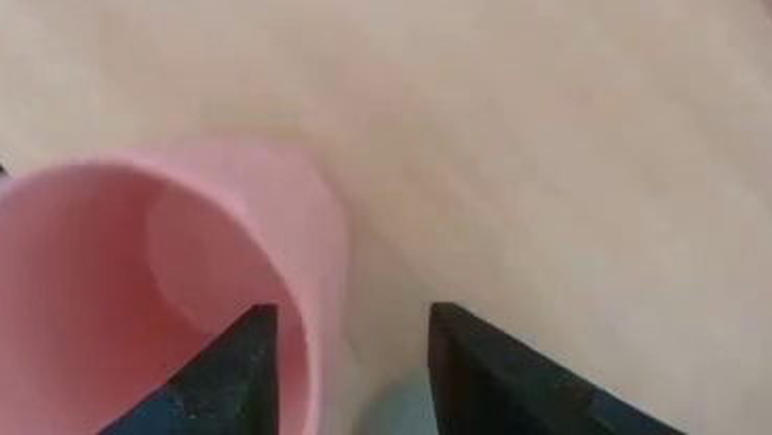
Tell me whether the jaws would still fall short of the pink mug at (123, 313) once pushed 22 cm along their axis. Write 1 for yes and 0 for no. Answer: 0
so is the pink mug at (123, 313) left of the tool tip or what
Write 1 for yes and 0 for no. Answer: 1
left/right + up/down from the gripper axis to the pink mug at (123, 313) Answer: left 6.4 cm and down 4.7 cm
